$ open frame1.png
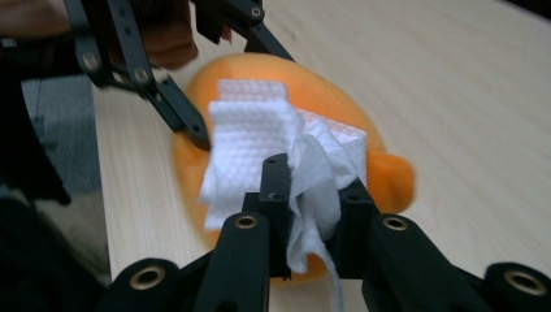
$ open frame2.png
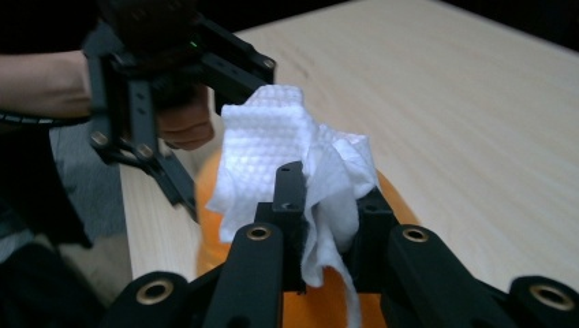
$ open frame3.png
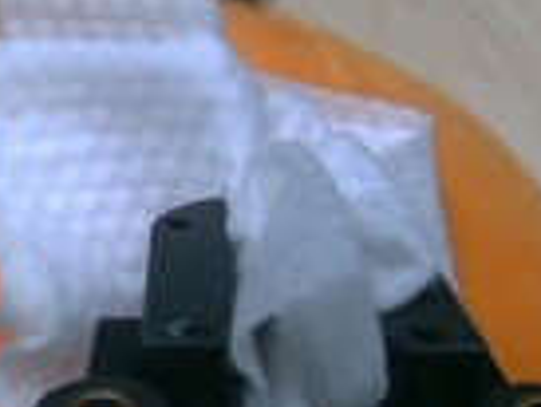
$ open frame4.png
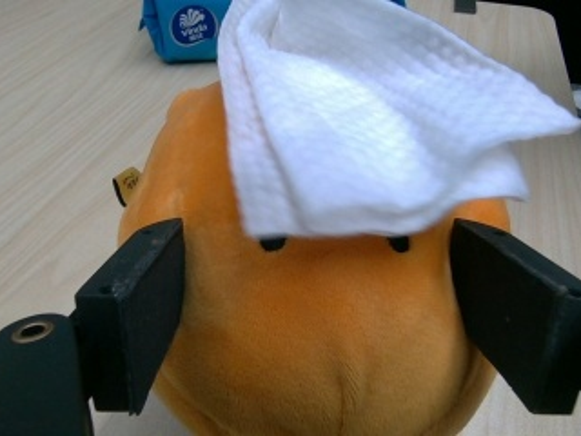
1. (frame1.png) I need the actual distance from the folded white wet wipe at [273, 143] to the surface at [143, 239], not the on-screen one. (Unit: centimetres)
around 16.9 cm
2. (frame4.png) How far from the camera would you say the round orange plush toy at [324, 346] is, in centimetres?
around 7.5 cm
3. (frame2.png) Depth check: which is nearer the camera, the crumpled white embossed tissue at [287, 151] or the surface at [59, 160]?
the crumpled white embossed tissue at [287, 151]
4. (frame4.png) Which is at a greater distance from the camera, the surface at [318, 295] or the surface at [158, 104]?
the surface at [158, 104]
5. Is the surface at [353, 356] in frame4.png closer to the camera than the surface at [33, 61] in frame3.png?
yes
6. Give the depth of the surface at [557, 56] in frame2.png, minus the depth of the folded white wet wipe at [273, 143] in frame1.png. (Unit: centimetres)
30.2 cm
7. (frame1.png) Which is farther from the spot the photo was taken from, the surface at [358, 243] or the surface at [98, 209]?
the surface at [98, 209]
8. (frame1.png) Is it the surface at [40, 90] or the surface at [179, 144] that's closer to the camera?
the surface at [179, 144]
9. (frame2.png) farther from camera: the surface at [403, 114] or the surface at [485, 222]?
the surface at [403, 114]
